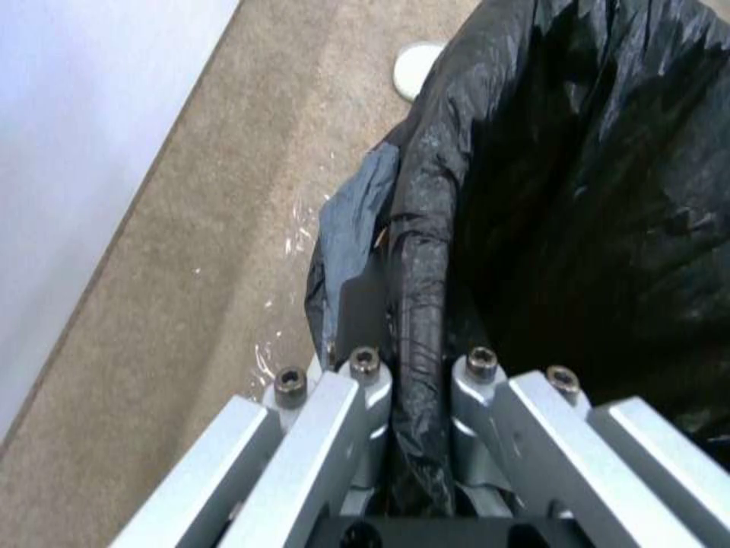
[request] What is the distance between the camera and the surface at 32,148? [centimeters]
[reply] 29.6 cm.
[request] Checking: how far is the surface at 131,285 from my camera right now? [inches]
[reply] 16.6 in.
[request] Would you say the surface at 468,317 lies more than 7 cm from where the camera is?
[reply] Yes.
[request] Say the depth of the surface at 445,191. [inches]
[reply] 4.3 in.
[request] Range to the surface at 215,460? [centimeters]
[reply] 7.1 cm.
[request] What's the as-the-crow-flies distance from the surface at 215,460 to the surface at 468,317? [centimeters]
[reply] 7.8 cm.
